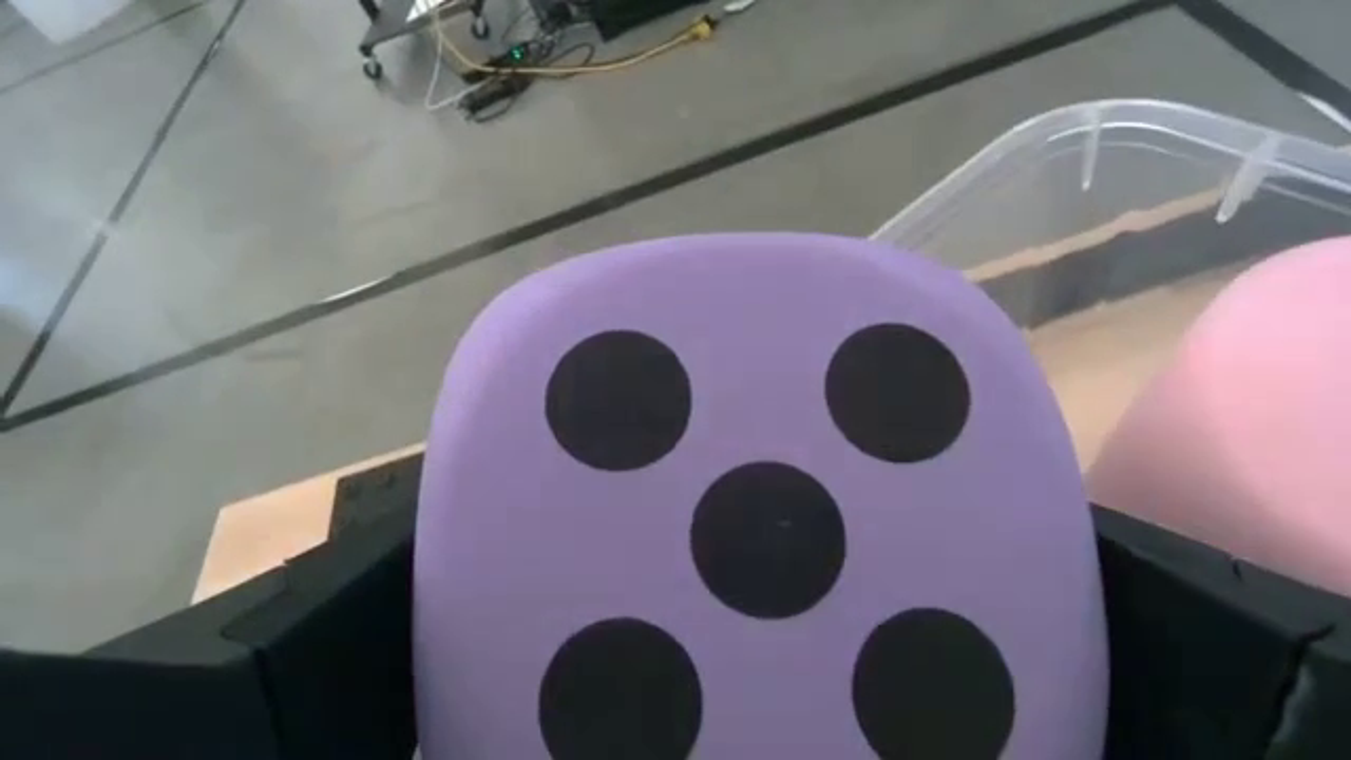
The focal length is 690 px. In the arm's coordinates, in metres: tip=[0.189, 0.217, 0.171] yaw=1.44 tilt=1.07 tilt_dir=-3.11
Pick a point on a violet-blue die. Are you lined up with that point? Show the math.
Violet-blue die: at (758, 507)
Going straight down, the gripper lands at: (742, 505)
Gap right in the picture ~ 0.008 m
Gap up in the picture ~ -0.019 m
Picture right, in the arm's axes = (cos(yaw), sin(yaw)) = (cos(1.44), sin(1.44)) = (0.130, 0.991)
Picture up, in the arm's axes = (-sin(yaw), cos(yaw)) = (-0.991, 0.130)
Move = gap right * picture right + gap up * picture up = 0.008 * (0.130, 0.991) + (-0.019) * (-0.991, 0.130) = (0.020, 0.005) m
New position = tip + move = (0.189, 0.217) + (0.020, 0.005) = (0.209, 0.222) m
Distance to move = sqrt(0.020**2 + 0.005**2) = 0.021 m
Lined up (within 0.02 m)? 0.021 >= 0.02, so no
